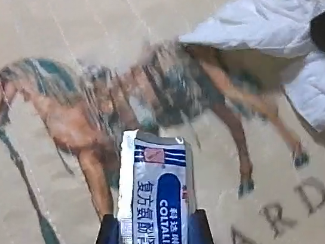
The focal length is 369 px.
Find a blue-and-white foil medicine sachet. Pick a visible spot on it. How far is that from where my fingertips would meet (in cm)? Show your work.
Where the fingertips would meet: pixel (155, 230), depth ≈ 13.1 cm
Blue-and-white foil medicine sachet: pixel (157, 213), depth ≈ 12.3 cm
Ahead = object depth − fingertip depth = 12.3 − 13.1 = -0.8 cm
Right of the fingertips ≈ 0.0 cm
Down from the fingertips ≈ -0.8 cm
Straight-line distance = √(ahead² + right² + down²) = √((-0.8)² + 0.0² + (-0.8)²) = 1.1 cm
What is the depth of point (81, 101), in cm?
15.9
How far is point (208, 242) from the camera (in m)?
0.102
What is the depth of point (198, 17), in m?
0.175
